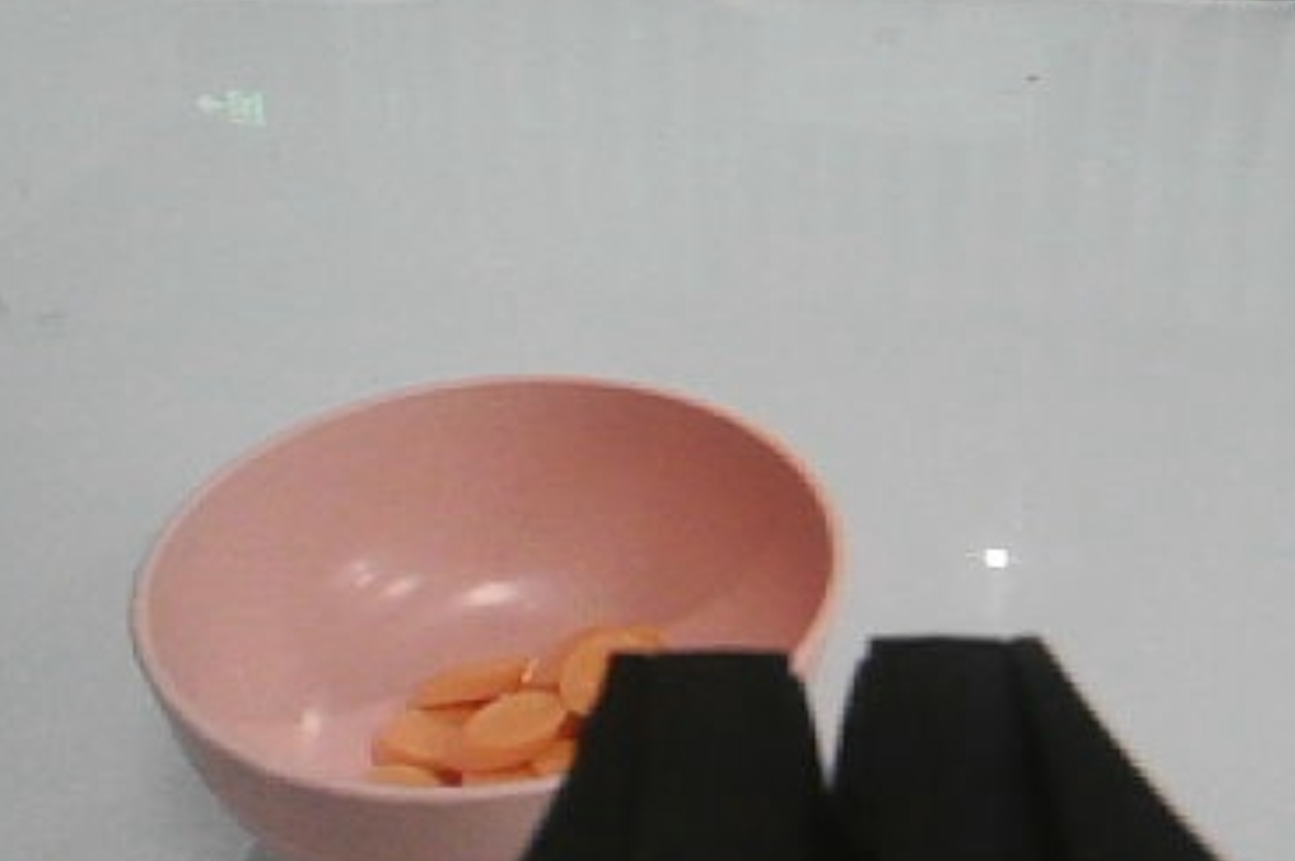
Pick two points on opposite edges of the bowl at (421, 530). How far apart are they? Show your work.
Actual span ≈ 13.2 cm
Edges: (214, 787), (730, 414)
Span in pixels = √((730 - 214)² + (787 - 414)²) = 637 px
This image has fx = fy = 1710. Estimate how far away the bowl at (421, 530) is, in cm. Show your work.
Depth = focal length · actual span / span in pixels = 1710 · 13.2 / 637 = 35.4 cm
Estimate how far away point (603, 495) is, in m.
0.395
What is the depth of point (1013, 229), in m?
0.590
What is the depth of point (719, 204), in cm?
60.6
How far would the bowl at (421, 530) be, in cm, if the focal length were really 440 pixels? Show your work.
Depth = focal length · actual span / span in pixels = 440 · 13.2 / 637 = 9.1 cm
